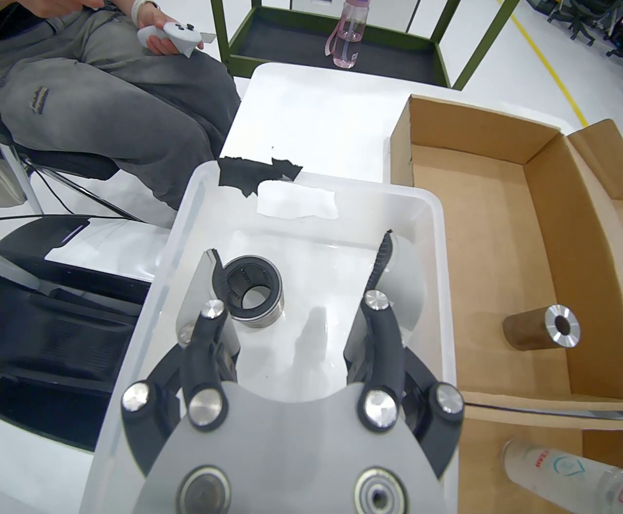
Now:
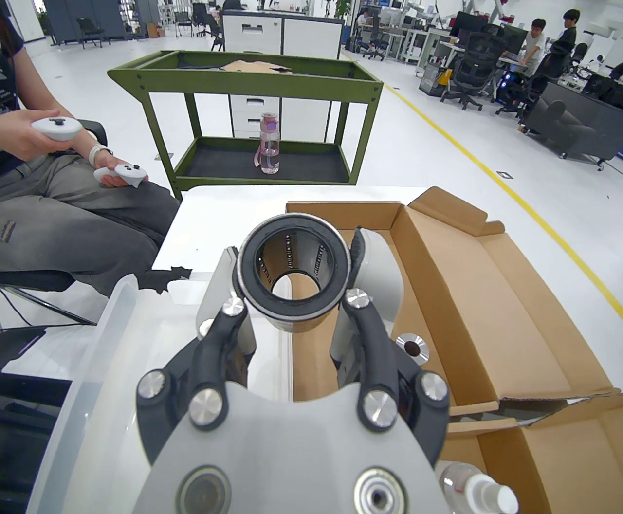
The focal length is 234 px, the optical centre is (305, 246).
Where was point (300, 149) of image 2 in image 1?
[382, 40]
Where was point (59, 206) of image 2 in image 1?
[97, 75]
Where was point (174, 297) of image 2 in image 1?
[260, 204]
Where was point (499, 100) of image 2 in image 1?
[613, 39]
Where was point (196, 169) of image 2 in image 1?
[252, 48]
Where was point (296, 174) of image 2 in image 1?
[375, 73]
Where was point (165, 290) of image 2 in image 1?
[255, 192]
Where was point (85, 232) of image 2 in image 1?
[130, 109]
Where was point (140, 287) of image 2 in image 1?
[221, 182]
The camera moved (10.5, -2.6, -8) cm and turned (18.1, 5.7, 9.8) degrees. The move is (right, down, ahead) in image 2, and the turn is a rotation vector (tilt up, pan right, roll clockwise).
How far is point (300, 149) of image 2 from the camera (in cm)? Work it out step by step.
Match in image 1: (382, 40)
Lens distortion: too large to triangulate
Depth by eye ≈ 105.8 cm
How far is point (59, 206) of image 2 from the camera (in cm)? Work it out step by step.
Match in image 1: (97, 75)
Lens distortion: too large to triangulate
Depth by eye ≈ 52.2 cm
